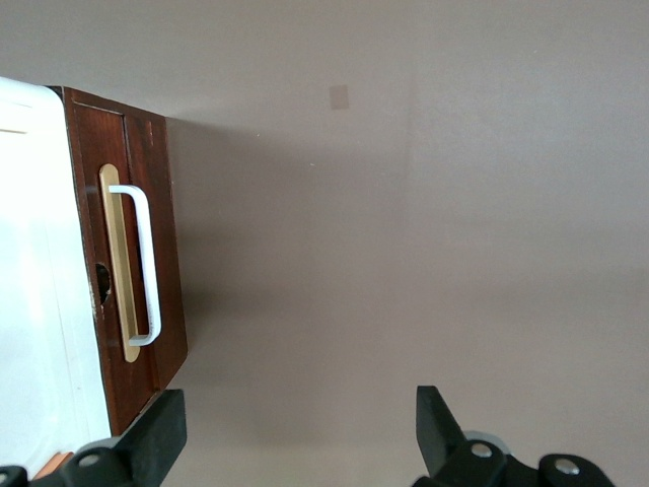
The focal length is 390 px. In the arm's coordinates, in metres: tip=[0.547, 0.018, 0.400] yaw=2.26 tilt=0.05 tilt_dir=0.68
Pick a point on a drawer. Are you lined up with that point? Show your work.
Drawer: at (167, 254)
Where the gripper would land: (316, 227)
Offset right in the picture: about -0.196 m
Offset up in the picture: about -0.027 m
Picture right, in the arm's axes = (cos(yaw), sin(yaw)) = (cos(2.26), sin(2.26)) = (-0.636, 0.772)
Picture up, in the arm's axes = (-sin(yaw), cos(yaw)) = (-0.772, -0.636)
Move = offset right * picture right + offset up * picture up = -0.196 * (-0.636, 0.772) + (-0.027) * (-0.772, -0.636) = (0.146, -0.134) m
Target = tip + move = (0.547, 0.018) + (0.146, -0.134) = (0.693, -0.116) m
Distance to move = sqrt(0.146^2 + (-0.134)^2) = 0.198 m
Lined up (within 0.02 m)? 0.198 >= 0.02, so no
